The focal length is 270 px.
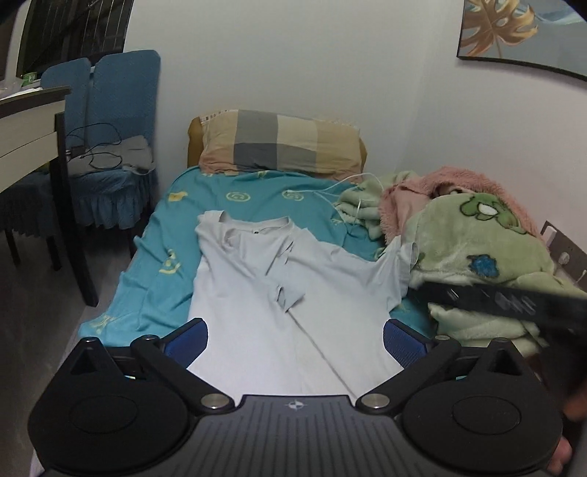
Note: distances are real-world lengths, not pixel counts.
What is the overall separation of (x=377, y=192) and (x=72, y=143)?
1349 millimetres

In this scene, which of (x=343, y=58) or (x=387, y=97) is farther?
(x=387, y=97)

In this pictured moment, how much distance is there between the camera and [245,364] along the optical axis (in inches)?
14.21

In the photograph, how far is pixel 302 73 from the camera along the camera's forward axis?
3.612ft

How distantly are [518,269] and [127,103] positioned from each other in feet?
5.108

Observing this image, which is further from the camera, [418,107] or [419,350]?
[418,107]

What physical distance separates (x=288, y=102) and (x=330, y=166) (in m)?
0.408

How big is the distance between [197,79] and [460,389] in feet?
4.627

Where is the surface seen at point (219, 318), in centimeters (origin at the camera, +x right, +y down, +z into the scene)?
(-11.9, 9.6, 41.0)

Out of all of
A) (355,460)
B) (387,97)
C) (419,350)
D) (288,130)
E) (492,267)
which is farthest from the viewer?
(387,97)

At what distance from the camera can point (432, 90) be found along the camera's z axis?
1.095 meters

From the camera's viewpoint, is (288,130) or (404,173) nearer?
(404,173)

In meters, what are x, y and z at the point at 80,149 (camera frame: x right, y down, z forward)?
(-0.984, -0.490, 0.893)

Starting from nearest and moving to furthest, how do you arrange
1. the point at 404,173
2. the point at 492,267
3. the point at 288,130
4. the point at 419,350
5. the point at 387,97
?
1. the point at 419,350
2. the point at 492,267
3. the point at 404,173
4. the point at 288,130
5. the point at 387,97

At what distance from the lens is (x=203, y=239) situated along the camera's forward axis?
0.557 metres

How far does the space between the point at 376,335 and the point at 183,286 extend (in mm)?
355

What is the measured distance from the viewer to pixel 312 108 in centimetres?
120.9

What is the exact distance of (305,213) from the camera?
2.664 feet

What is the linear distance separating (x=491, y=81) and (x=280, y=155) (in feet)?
3.175

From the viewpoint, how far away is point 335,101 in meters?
1.206

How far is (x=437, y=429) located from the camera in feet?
0.149

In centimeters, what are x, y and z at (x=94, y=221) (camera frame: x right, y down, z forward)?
(-83.8, -14.7, 91.4)

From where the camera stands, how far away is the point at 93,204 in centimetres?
87.1
